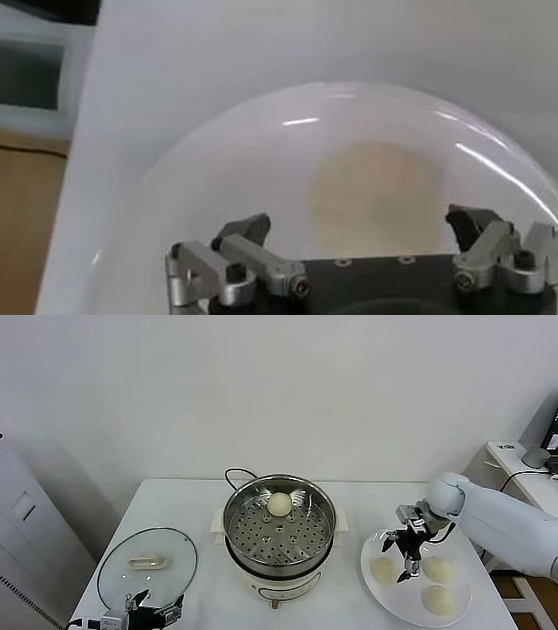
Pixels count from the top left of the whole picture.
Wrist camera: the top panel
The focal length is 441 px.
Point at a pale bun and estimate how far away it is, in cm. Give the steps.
Position in the image: (373, 198)
Edge pixels: (309, 202), (442, 195)
Span in the image = √((442 - 309)² + (202 - 195)²) = 133 px
Actual span ≈ 8.5 cm
Distance from the camera = focal length × actual span / span in the image = 441 × 8.5 / 133 = 28.2 cm
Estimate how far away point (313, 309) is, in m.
0.137
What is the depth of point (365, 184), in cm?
28.2
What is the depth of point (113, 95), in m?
0.299
